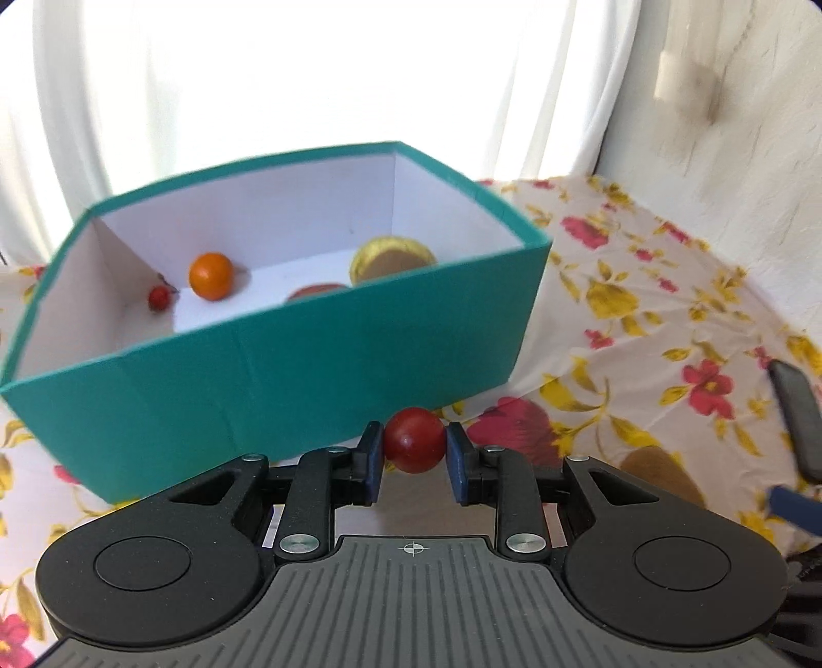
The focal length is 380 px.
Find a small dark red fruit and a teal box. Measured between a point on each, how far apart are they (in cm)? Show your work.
Small dark red fruit: pixel (414, 446), depth ≈ 12.5 cm
Teal box: pixel (287, 370), depth ≈ 15.8 cm
Difference across the image ≈ 5.8 cm
Depth difference = 15.8 − 12.5 = 3.3 cm
Total distance = √(difference across the image² + depth difference²) = √(5.8² + 3.3²) = 6.7 cm
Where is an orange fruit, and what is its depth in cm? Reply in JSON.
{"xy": [210, 275], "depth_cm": 28.5}
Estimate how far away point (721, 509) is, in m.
0.181
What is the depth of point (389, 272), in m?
0.269
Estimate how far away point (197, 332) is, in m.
0.125
